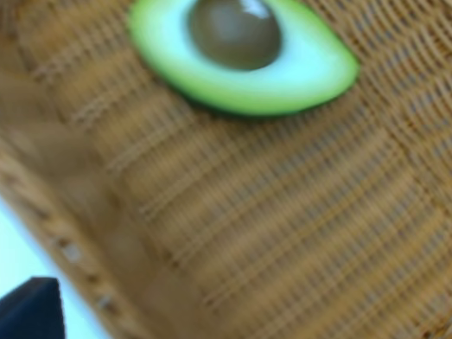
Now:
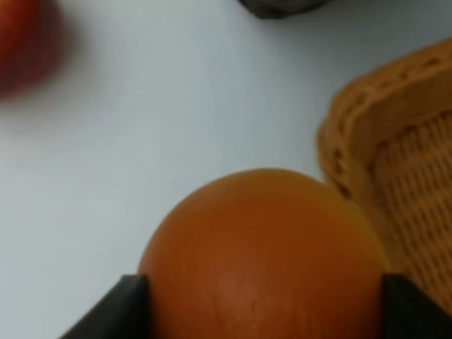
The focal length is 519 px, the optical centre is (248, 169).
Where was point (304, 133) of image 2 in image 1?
out of view
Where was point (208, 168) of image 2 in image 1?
out of view
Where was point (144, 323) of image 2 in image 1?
on the gripper
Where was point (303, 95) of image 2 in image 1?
out of view
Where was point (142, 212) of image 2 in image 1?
out of view
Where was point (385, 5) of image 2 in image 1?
out of view
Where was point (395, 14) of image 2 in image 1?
out of view
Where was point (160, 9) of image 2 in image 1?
out of view
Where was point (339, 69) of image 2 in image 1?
out of view
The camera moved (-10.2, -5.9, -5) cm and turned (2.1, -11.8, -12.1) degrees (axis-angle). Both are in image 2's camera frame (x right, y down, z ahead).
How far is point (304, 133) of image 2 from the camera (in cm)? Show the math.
In image 1: out of view, so can't triangulate
Depth by eye ≈ 29.1 cm
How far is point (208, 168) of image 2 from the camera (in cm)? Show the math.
In image 1: out of view, so can't triangulate
Depth by eye ≈ 28.5 cm
